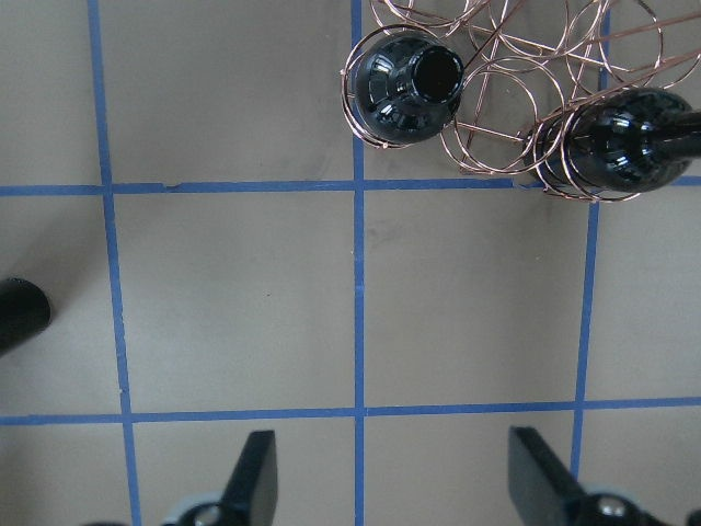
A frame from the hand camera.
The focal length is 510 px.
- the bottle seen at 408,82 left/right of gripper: right
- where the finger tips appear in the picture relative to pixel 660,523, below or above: above
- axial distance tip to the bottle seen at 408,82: 10.4 centimeters
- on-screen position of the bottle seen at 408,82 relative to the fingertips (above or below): above
